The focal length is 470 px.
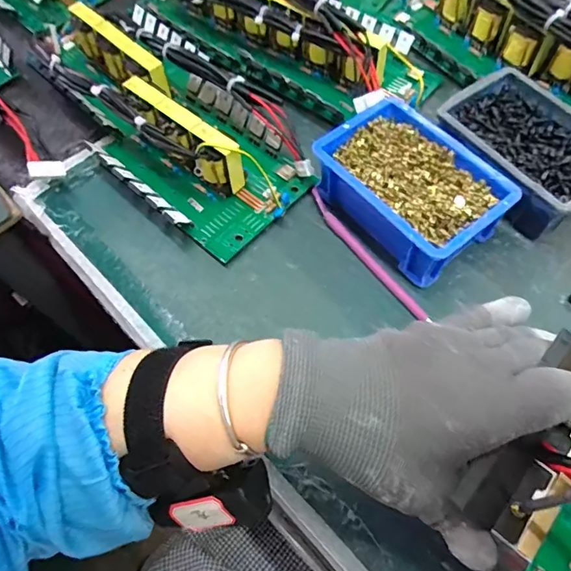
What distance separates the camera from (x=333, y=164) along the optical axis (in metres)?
0.380

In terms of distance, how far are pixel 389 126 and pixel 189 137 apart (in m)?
0.176

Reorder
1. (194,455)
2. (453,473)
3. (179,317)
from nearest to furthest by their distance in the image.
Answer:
(453,473)
(194,455)
(179,317)

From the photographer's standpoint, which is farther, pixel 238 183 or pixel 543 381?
pixel 238 183

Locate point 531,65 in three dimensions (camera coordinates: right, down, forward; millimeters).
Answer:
(249, -222, 477)

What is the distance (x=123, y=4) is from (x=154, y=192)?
33.1 cm

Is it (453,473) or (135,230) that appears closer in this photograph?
(453,473)

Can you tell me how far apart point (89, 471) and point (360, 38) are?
1.395 feet

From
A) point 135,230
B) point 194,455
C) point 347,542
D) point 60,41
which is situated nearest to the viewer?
point 194,455

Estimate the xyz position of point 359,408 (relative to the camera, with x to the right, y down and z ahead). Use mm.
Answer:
(35, 57, 218)

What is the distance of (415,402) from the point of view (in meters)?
0.218

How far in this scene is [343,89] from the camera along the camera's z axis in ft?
1.628

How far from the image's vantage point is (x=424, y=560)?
0.291 metres

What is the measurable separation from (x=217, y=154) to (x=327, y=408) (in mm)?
259

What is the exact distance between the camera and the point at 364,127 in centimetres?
41.0

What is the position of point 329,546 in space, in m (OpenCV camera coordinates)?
(0.028, 0.166, 0.295)

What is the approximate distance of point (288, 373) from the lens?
221mm

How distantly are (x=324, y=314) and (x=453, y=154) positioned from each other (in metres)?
0.169

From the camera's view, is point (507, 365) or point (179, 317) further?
point (179, 317)

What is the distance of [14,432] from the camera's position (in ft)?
0.738

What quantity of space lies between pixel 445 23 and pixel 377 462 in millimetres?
512

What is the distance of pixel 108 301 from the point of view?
396mm

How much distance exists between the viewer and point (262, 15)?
1.573 ft
